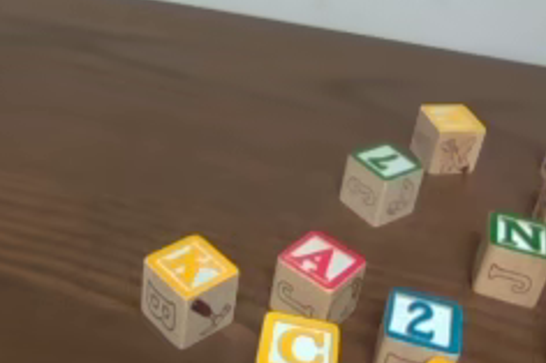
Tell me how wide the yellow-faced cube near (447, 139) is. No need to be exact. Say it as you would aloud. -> four centimetres
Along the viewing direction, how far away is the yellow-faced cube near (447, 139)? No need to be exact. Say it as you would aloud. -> forty-three centimetres
